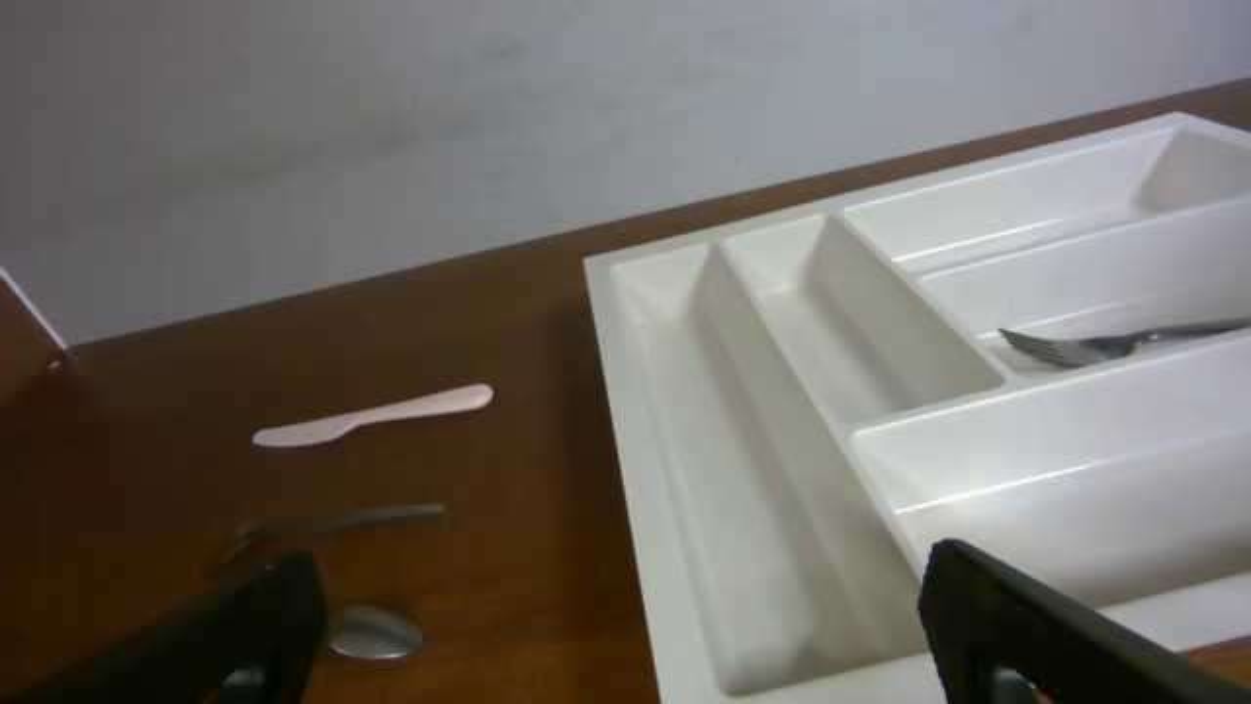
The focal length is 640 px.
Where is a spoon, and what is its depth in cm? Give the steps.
Pixel: (376, 634)
Opposite edges: (375, 609), (375, 658)
Size in the image = 658 - 609 = 49 px
Physical size: about 2.1 cm
Depth = focal length * physical size / size in the image = 640 * 2.1 / 49 = 27.4 cm
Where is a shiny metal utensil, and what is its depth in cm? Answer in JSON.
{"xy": [1066, 352], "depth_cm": 34.0}
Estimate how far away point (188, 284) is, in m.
0.602
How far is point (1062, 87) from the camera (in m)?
0.577
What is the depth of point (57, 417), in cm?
52.2
